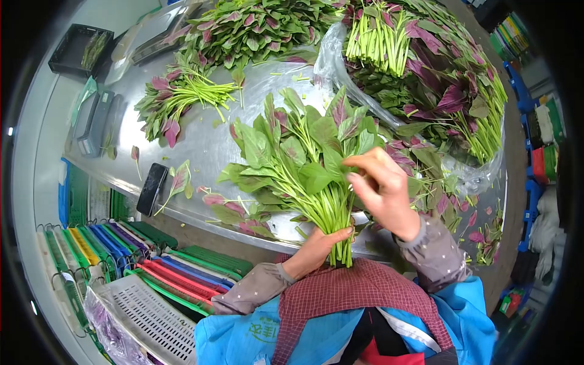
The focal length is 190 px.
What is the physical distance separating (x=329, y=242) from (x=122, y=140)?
106.6 cm

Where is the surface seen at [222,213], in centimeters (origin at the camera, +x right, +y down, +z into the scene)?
(-16.8, 7.1, 46.5)

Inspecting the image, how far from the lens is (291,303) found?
0.747ft

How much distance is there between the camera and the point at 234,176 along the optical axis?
0.329 metres

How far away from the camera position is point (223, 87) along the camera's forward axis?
46.0 centimetres

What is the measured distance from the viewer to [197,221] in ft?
1.454

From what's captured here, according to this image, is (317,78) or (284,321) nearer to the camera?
(284,321)

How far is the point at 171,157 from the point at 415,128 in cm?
68.0

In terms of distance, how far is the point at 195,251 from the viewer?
1135mm

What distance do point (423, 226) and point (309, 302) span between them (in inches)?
7.60

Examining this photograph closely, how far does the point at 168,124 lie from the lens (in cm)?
46.9

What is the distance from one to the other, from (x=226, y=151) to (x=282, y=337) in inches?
17.27

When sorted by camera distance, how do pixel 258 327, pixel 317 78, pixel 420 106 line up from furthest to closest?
pixel 317 78, pixel 420 106, pixel 258 327

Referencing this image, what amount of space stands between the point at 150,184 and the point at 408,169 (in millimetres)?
731

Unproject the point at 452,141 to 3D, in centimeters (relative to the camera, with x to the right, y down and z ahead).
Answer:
(45.6, -12.3, 34.5)

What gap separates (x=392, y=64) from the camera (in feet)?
0.823

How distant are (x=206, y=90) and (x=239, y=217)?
0.367 m

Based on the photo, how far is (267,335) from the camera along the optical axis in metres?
0.183

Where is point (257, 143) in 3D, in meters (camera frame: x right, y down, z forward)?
(-0.043, -0.067, 0.280)

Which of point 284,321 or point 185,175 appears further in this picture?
point 185,175

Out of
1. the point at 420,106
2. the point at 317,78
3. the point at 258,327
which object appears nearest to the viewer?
the point at 258,327

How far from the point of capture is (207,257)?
1.122 meters
